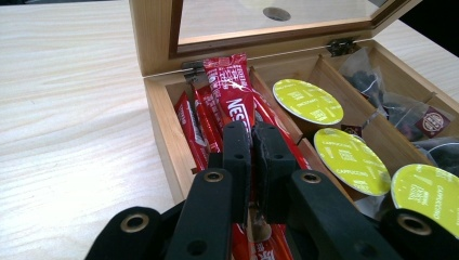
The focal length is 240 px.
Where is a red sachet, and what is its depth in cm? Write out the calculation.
Location: (225, 68)
Endpoints: (214, 98), (251, 91)
Size in pixels = √((251 − 214)² + (98 − 91)²) = 38 px
Actual size ≈ 1.9 cm
Distance = focal length × actual size ÷ size in pixels = 240 × 1.9 ÷ 38 = 12.0 cm
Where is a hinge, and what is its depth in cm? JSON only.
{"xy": [341, 46], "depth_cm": 21.9}
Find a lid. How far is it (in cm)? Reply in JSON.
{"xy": [235, 25], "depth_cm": 36.9}
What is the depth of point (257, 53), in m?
0.18
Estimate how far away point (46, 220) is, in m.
0.17
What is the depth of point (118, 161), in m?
0.20
